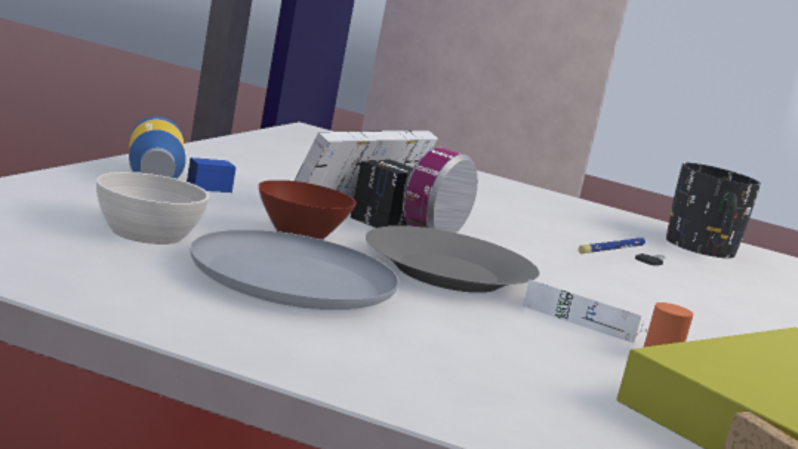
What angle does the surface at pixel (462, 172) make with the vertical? Roughly 0 degrees
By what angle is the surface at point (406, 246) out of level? Roughly 25 degrees
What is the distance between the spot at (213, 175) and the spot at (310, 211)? Roughly 0.174 metres
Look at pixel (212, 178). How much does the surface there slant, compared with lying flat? Roughly 90 degrees
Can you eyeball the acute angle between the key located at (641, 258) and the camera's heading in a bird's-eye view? Roughly 35 degrees
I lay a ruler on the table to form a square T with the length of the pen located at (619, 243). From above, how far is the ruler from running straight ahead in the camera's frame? Roughly 48 degrees
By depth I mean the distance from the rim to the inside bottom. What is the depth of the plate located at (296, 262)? Roughly 0.013 metres
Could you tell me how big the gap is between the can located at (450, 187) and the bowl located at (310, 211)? Roughly 0.067 metres
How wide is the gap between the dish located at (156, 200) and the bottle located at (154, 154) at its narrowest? Roughly 0.082 metres
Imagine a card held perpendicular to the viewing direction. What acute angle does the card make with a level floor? Roughly 76 degrees
